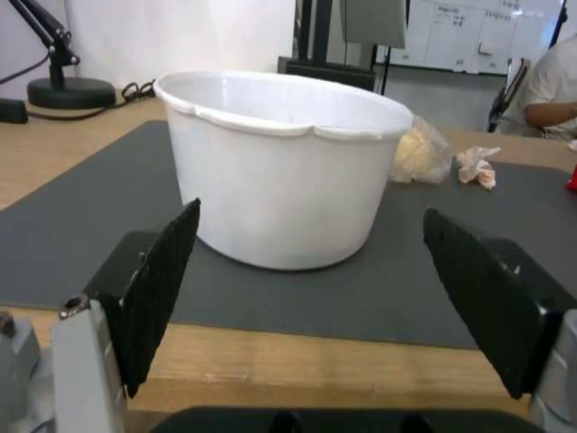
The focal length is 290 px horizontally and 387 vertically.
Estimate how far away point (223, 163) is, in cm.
19.1
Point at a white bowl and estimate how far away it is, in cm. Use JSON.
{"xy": [283, 162], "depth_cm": 18.6}
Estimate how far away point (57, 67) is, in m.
0.567
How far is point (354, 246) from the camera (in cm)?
24.9
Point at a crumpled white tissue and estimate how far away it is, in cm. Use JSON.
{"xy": [476, 167], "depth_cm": 43.8}
